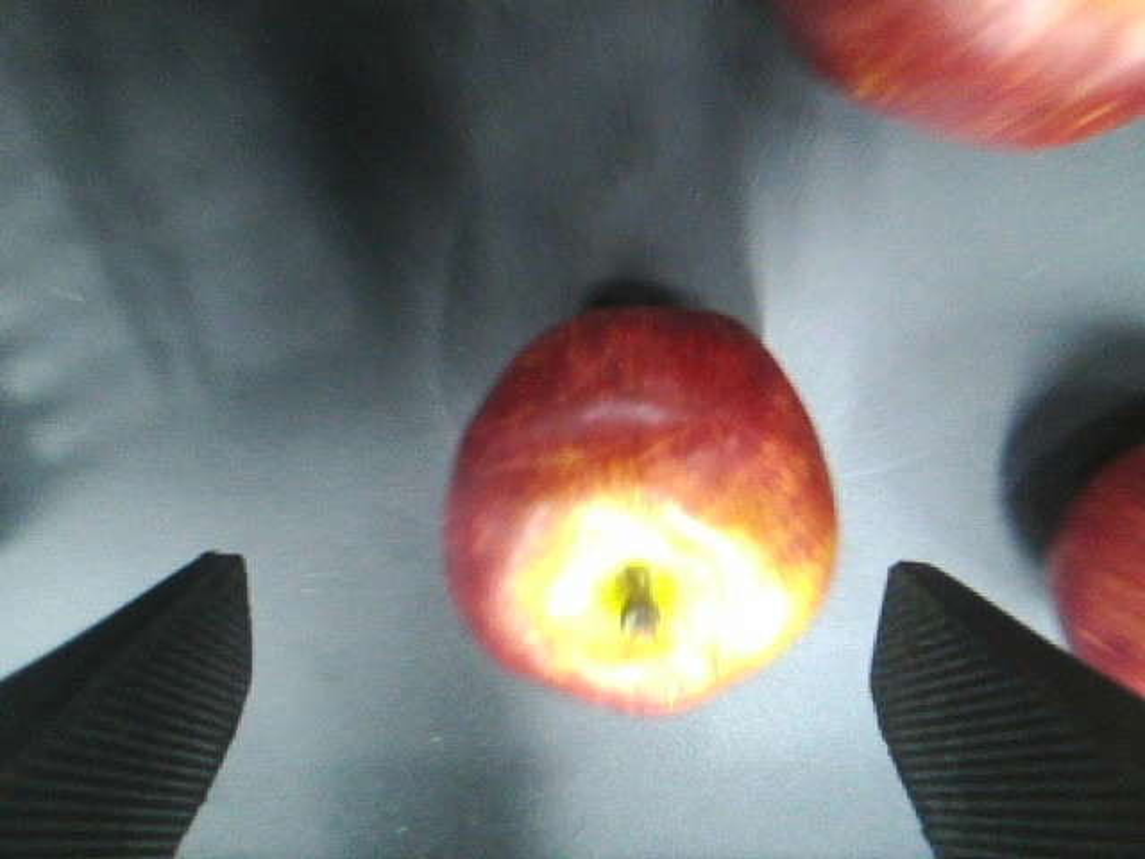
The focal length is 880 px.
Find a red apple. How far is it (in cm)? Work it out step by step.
Location: (641, 512)
Opposite edges: (641, 308), (641, 713)
Size in pixels = 713 - 308 = 405 px
Real size ≈ 7.3 cm
Distance = focal length × real size / size in pixels = 880 × 7.3 / 405 = 15.9 cm
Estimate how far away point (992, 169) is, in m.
0.204
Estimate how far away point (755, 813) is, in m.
0.271
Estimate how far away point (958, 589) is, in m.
0.108
